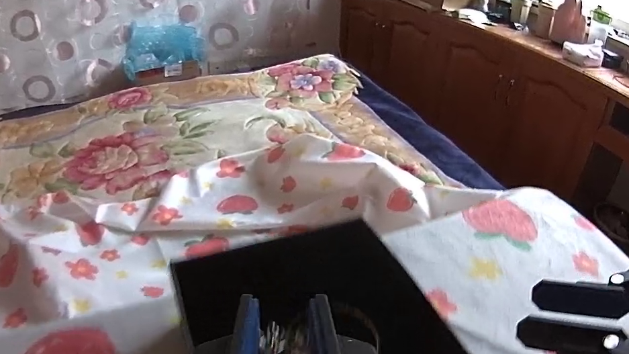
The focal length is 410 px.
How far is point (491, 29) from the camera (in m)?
1.306
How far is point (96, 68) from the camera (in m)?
1.742
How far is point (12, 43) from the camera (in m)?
1.470
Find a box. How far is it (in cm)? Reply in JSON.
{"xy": [343, 262], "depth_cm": 26.6}
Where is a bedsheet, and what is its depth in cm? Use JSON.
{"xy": [22, 292], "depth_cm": 53.9}
